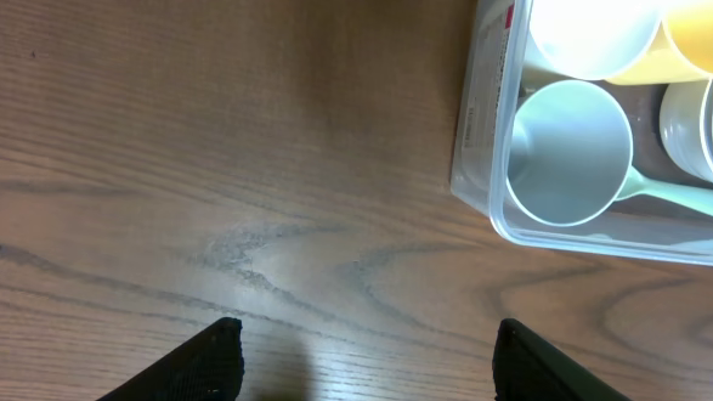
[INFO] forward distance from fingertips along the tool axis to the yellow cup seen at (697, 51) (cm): 17.0
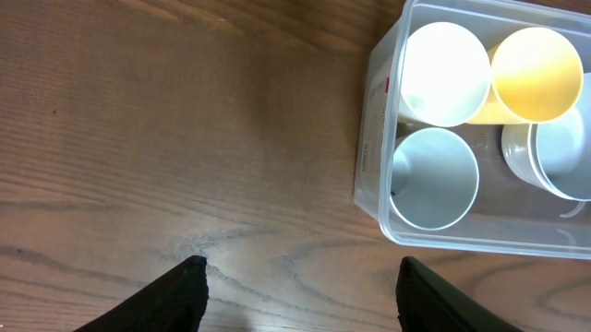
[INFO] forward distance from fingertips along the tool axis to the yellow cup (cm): 19.1
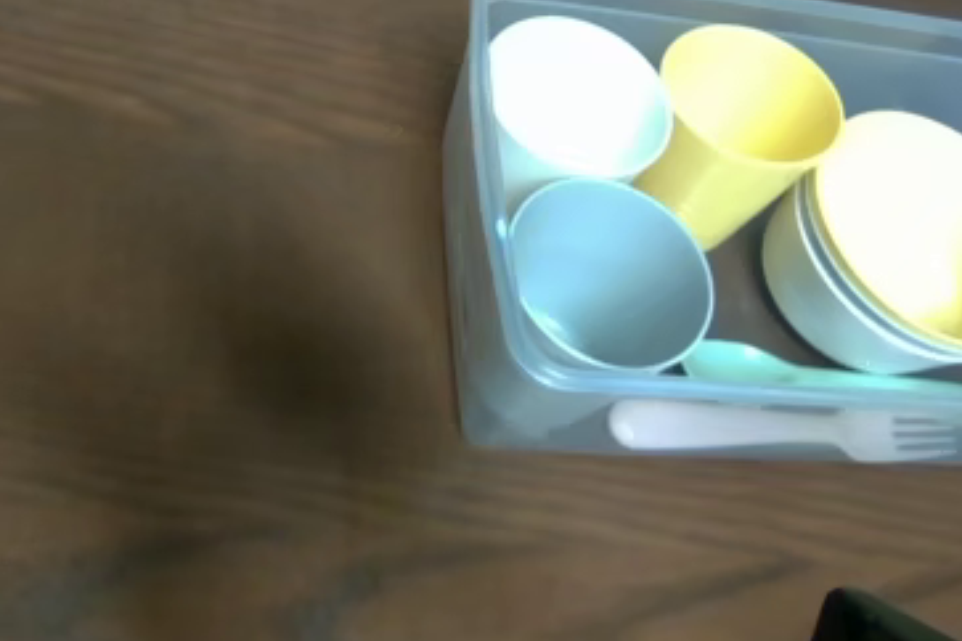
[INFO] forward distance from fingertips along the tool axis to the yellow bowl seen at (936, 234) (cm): 30.8
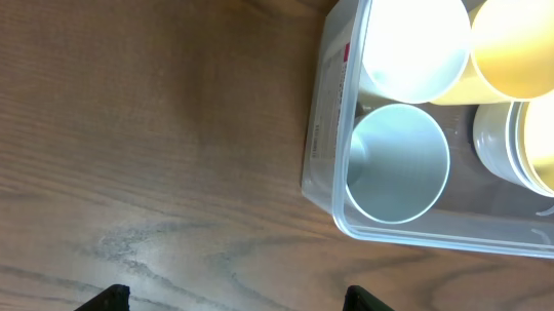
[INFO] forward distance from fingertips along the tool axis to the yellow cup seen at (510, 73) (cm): 17.7
